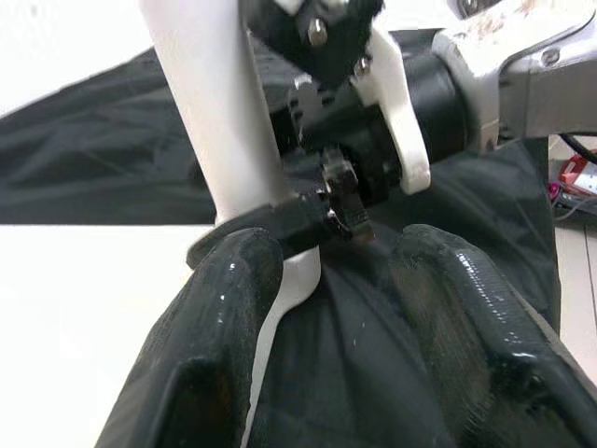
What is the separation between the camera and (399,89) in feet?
0.412

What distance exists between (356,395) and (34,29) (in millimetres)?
568

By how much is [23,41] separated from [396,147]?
0.538 m

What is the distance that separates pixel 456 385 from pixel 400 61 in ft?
0.332

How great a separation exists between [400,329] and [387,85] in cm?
11.7

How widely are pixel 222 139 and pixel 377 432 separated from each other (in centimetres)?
13.5

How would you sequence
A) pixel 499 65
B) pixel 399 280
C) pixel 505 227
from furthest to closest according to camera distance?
pixel 505 227
pixel 499 65
pixel 399 280

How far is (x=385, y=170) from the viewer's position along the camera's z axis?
140 millimetres

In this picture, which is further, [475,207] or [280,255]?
[475,207]

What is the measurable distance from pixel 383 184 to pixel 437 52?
0.056m

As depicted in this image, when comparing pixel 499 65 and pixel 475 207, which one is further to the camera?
pixel 475 207

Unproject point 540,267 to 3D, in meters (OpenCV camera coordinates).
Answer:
(0.138, 0.026, 0.217)

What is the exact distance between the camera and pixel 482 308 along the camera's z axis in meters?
0.061

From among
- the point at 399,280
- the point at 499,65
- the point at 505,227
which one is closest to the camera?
the point at 399,280

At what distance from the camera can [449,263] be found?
0.070 meters

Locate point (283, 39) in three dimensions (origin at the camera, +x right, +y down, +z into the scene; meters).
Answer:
(-0.006, -0.053, 0.109)

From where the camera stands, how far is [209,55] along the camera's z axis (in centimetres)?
12.3

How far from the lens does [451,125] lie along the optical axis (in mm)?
144

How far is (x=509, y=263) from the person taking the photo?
22.0 centimetres

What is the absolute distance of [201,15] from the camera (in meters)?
0.116

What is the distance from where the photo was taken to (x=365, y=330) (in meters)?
0.188

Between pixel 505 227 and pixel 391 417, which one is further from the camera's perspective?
pixel 505 227

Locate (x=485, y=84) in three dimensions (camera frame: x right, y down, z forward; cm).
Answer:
(6.5, -4.9, 13.4)
